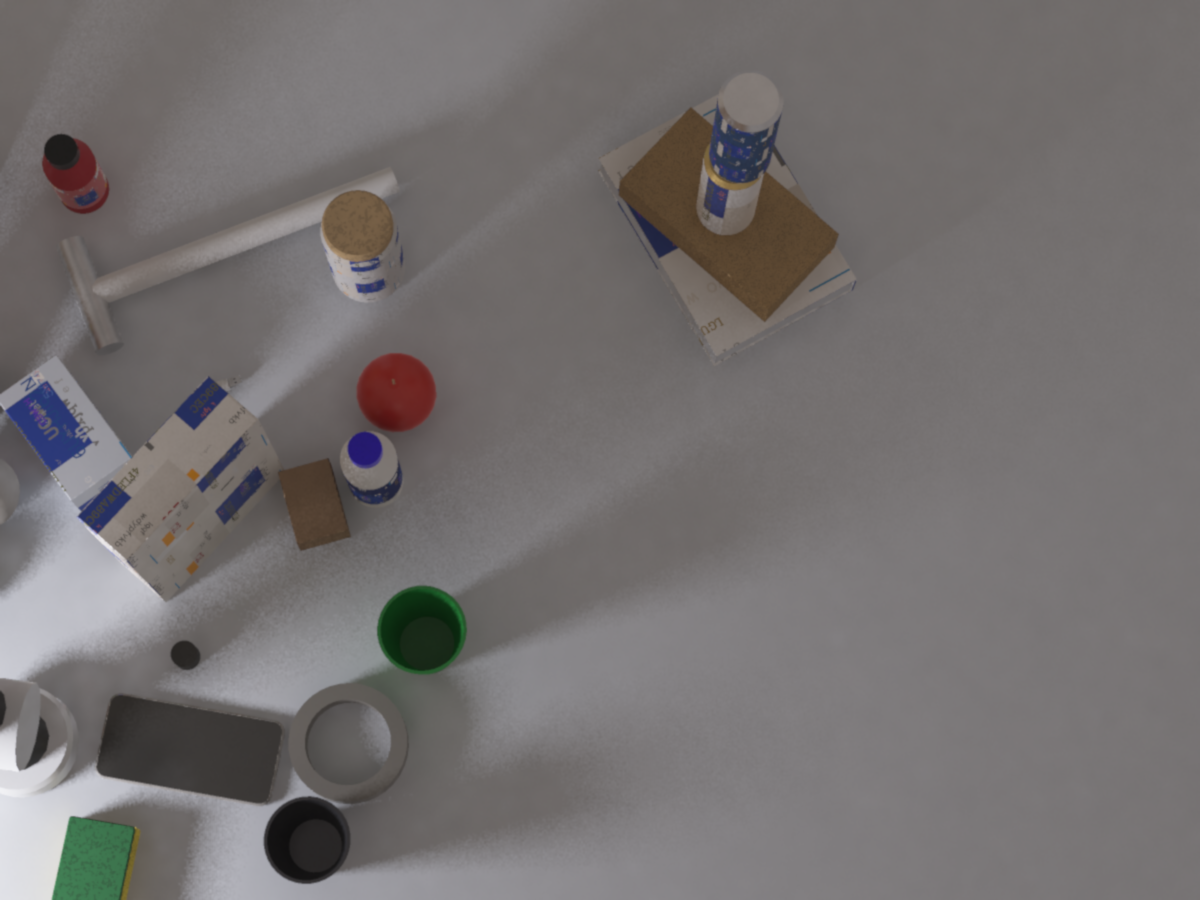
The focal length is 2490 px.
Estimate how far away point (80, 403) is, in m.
2.22
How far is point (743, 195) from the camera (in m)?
2.15
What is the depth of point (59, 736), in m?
2.19
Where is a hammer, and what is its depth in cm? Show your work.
Pixel: (190, 256)
Edges: (76, 300), (395, 180)
Apparent size = sqrt((395 - 76)**2 + (300 - 180)**2) = 341 px
Physical size ~ 31.4 cm
Distance = focal length * physical size / apparent size = 2490 * 31.4 / 341 = 229.3 cm
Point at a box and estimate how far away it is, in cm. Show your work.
Pixel: (184, 489)
Edges: (120, 560), (254, 416)
Apparent size = sqrt((254 - 120)**2 + (560 - 416)**2) = 197 px
Physical size ~ 16.2 cm
Distance = focal length * physical size / apparent size = 2490 * 16.2 / 197 = 204.8 cm
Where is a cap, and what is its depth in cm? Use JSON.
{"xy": [185, 655], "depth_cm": 222.2}
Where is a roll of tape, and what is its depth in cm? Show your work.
Pixel: (319, 708)
Edges: (306, 701), (390, 785)
Apparent size = sqrt((390 - 306)**2 + (785 - 701)**2) = 119 px
Physical size ~ 10.6 cm
Distance = focal length * physical size / apparent size = 2490 * 10.6 / 119 = 221.8 cm
